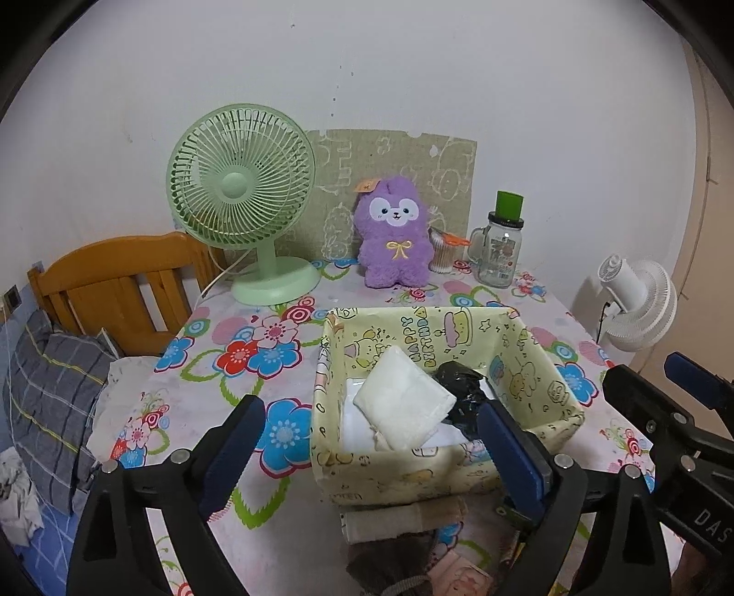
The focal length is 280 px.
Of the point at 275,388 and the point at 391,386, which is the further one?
the point at 275,388

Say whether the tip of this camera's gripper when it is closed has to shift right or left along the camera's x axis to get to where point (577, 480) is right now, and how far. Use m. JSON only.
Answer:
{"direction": "right", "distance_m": 0.061}

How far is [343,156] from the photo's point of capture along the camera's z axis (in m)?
0.497

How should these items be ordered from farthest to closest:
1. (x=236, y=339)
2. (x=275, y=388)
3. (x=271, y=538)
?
(x=236, y=339), (x=275, y=388), (x=271, y=538)

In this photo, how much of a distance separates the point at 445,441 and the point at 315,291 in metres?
0.346

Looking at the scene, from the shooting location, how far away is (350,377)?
30.7 centimetres

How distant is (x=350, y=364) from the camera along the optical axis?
0.974 ft

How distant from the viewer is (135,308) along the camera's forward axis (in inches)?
23.65

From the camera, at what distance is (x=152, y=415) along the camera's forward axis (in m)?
0.253

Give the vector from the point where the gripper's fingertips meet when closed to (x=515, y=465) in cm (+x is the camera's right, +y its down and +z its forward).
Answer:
(4.8, 1.3, -5.6)

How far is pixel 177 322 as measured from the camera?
0.638 metres

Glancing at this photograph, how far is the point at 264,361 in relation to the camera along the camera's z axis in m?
0.346

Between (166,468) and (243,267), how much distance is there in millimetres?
592

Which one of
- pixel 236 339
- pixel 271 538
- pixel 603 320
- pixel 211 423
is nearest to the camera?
pixel 271 538

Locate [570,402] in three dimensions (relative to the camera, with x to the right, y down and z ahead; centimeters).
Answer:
(15.6, 6.3, 17.2)

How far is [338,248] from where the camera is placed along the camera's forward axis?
0.610 m

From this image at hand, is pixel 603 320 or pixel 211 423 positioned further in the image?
pixel 603 320

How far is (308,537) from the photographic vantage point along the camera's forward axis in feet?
0.578

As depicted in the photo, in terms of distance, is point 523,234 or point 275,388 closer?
point 275,388

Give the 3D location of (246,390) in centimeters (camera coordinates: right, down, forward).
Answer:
(-14.6, 8.3, 30.4)

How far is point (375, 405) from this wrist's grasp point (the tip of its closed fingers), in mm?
124

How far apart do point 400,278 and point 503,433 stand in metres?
0.431

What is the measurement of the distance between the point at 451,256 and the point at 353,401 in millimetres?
394

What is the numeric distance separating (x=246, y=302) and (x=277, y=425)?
26.6 centimetres

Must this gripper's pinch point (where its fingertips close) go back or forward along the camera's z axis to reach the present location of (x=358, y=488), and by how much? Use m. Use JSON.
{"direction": "forward", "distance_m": 0.034}

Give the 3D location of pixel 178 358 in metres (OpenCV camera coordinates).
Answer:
(-0.279, 0.055, 0.342)

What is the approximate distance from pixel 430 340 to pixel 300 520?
213mm
